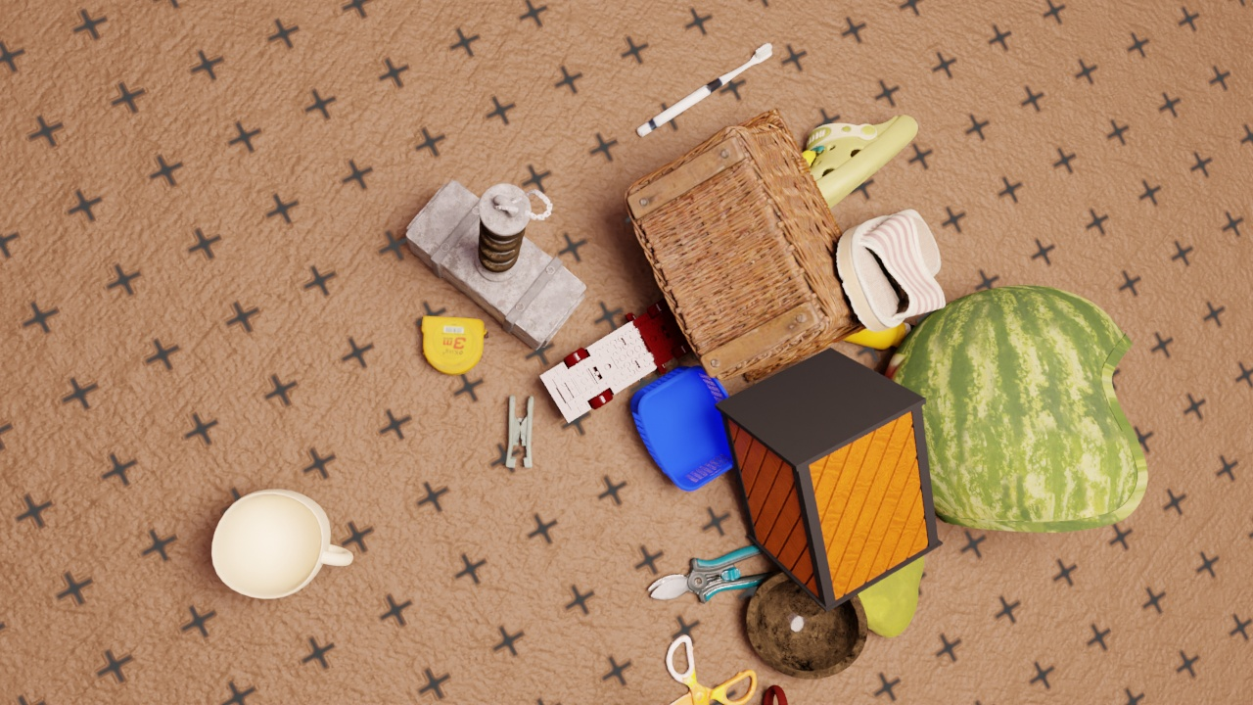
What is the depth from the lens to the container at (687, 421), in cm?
93.2
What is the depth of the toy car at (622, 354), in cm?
93.3
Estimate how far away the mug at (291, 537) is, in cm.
84.5
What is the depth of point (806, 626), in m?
0.91
